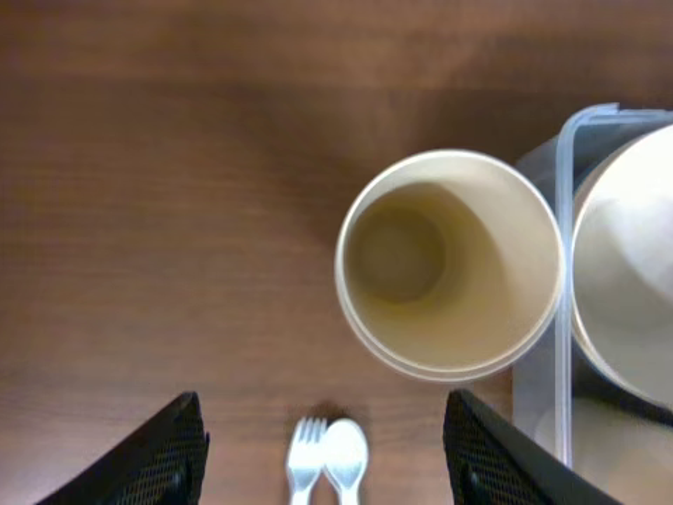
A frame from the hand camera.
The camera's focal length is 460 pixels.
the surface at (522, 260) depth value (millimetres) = 203
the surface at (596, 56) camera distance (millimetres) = 348
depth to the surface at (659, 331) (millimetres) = 322
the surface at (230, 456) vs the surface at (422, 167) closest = surface at (422, 167)
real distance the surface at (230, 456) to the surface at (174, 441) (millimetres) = 310
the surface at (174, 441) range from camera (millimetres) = 74
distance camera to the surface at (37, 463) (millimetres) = 350
